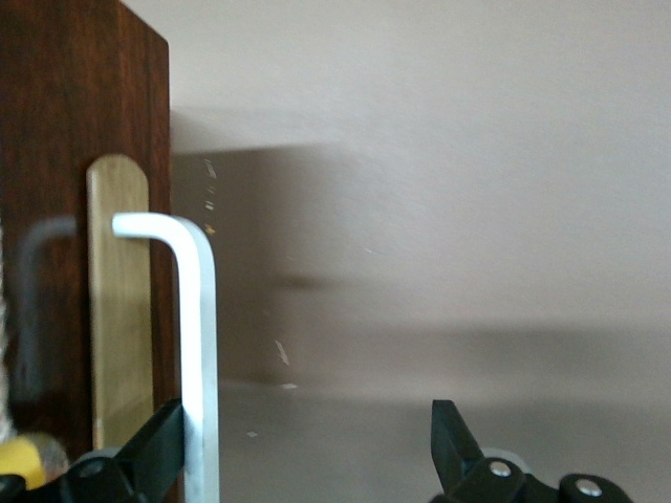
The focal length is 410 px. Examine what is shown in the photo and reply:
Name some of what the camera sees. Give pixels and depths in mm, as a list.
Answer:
- white bar handle (200, 346): 136 mm

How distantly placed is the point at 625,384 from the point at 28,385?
299mm

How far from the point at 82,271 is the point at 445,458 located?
13.9 cm

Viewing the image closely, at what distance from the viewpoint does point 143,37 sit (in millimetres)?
173

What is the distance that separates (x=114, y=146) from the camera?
0.517 ft

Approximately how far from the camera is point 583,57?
0.243 meters

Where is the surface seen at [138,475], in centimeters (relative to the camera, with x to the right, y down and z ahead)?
(-5.6, 6.2, 11.3)

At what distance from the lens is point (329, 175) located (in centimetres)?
27.8

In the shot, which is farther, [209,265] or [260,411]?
[260,411]

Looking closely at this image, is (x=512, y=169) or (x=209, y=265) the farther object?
(x=512, y=169)

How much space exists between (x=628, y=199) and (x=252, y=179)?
0.790 ft

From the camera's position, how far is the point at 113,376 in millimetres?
147

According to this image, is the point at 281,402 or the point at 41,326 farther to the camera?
the point at 281,402

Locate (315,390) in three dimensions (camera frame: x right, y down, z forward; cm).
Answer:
(-1.7, 9.5, 28.6)

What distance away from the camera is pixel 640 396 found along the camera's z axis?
24.4cm

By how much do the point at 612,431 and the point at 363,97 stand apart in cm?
26.3

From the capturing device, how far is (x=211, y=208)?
0.295 m

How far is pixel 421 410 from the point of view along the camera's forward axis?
271 mm
